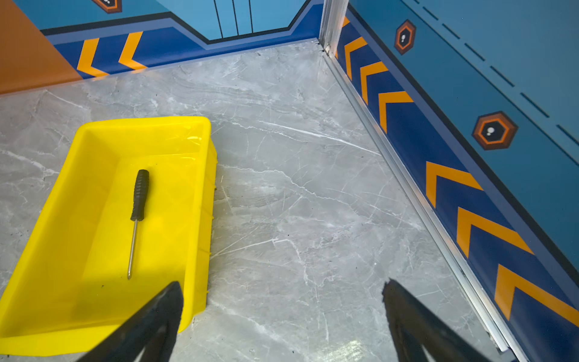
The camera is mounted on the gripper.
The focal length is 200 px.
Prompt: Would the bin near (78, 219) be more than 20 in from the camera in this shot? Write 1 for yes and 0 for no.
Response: 0

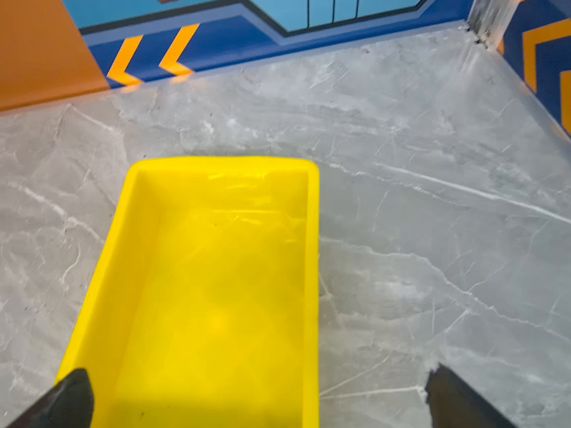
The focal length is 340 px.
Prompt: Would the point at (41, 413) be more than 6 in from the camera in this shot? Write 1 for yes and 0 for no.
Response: 0

